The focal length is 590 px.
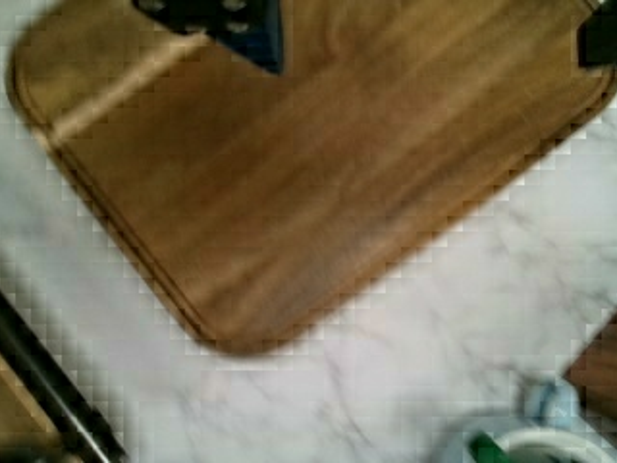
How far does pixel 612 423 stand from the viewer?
395 millimetres

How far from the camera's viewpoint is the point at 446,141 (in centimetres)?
43.2

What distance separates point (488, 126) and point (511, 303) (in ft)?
0.434

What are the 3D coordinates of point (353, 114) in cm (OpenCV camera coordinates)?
(3.3, -8.5, 43.1)

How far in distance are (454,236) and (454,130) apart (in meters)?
0.078

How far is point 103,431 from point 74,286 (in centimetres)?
12.8

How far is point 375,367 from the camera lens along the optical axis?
17.19 inches

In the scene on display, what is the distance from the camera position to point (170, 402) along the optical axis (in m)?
0.432

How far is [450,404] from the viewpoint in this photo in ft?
1.435

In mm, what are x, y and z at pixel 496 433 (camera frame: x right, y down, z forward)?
(128, 137, 406)

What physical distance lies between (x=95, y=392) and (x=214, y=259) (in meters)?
0.129

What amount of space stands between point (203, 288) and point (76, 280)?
0.095 meters

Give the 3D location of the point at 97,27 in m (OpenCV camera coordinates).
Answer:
(-0.154, -0.149, 0.434)

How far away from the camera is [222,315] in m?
0.421

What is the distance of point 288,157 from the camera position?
1.405 feet

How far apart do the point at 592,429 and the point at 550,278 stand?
0.362 ft

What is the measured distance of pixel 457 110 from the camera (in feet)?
1.424

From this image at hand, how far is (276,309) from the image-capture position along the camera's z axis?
0.423m
